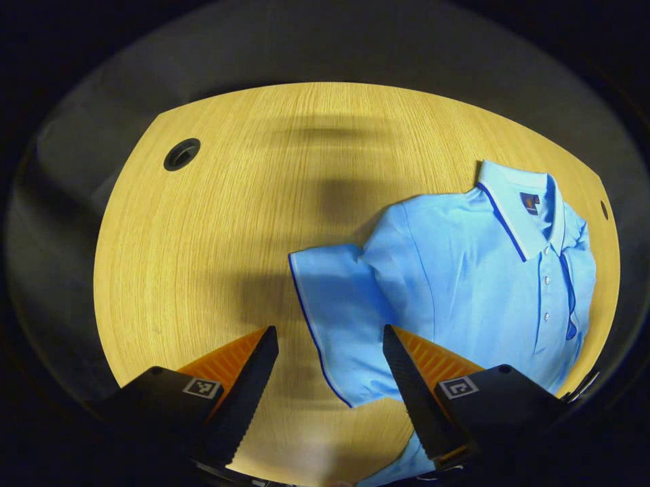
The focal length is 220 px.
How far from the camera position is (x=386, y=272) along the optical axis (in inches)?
6.41

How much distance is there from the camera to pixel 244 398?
0.229ft

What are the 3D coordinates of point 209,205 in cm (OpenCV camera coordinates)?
(-11.3, -4.3, 18.8)

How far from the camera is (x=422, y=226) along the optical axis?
166 millimetres

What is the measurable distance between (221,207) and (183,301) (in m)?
0.109

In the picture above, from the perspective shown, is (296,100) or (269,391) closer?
(269,391)

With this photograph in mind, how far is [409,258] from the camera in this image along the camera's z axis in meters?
0.163

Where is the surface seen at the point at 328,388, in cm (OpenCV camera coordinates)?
(0.2, 14.2, 14.8)

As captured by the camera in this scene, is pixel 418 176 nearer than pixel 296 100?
Yes

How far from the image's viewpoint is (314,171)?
19.2cm

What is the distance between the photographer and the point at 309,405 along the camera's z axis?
144 millimetres

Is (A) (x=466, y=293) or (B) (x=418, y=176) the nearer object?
(A) (x=466, y=293)

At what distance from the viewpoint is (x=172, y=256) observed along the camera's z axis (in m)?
0.178

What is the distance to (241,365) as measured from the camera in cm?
9.1

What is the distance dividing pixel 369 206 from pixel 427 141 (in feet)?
0.401

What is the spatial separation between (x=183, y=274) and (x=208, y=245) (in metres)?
0.042

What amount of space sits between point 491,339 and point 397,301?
10.9 centimetres

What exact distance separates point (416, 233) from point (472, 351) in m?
0.133

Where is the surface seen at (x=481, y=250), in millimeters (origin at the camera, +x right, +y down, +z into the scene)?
(142, 6, 161)

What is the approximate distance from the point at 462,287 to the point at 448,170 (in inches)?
5.36

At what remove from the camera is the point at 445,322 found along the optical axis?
147 millimetres
